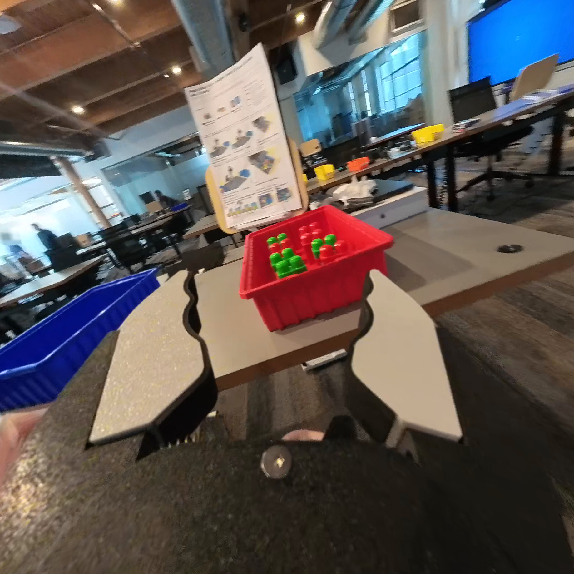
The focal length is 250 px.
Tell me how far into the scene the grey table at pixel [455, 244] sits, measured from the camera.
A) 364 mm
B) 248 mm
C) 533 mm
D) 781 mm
C)
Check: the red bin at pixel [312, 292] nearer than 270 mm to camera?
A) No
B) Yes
A)
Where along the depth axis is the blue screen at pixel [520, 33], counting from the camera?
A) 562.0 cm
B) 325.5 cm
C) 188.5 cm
B)
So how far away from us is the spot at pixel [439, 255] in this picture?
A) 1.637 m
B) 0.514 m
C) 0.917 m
B)
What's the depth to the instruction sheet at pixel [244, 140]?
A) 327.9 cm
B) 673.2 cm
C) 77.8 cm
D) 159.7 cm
C)
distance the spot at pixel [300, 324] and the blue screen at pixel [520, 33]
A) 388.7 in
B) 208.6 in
B)
